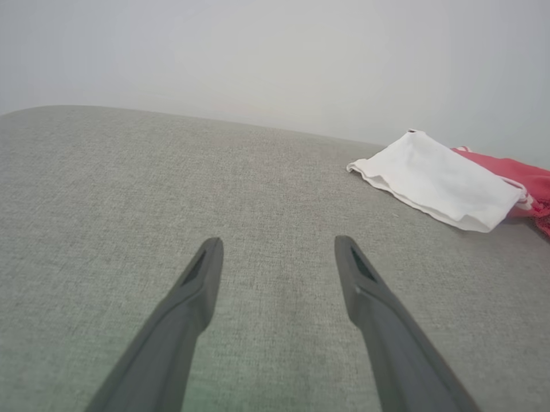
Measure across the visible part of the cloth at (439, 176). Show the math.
Physical size ≈ 5.7 cm
Edge pixels: (421, 210), (453, 151)
Size in pixels = √((453 - 421)² + (210 - 151)²) = 67 px
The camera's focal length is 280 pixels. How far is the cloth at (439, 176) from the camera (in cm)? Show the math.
Depth = focal length · physical size / size in pixels = 280 · 5.7 / 67 = 23.8 cm
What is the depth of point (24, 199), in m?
0.198
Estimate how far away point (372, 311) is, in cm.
7.4
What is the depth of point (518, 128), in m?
0.539
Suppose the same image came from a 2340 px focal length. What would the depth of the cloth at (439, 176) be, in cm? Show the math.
Depth = focal length · physical size / size in pixels = 2340 · 5.7 / 67 = 199.1 cm
